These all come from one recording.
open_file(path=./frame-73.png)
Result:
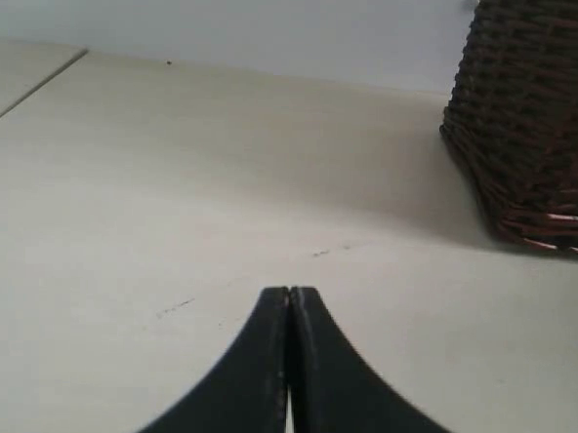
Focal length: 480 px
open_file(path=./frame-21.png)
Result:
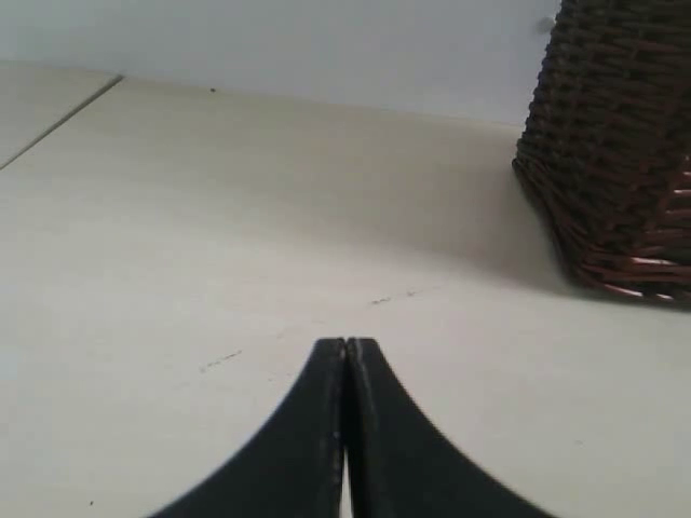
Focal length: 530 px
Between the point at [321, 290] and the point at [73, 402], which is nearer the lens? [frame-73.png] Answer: Of the point at [321, 290] and the point at [73, 402], the one nearer the lens is the point at [73, 402].
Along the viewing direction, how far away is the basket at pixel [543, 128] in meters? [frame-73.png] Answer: The range from the camera to the basket at pixel [543, 128] is 0.368 m.
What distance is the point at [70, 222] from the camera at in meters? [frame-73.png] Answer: Looking through the camera, the point at [70, 222] is about 0.391 m away.
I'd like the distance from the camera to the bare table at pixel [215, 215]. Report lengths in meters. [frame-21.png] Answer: The photo places the bare table at pixel [215, 215] at a depth of 0.456 m.
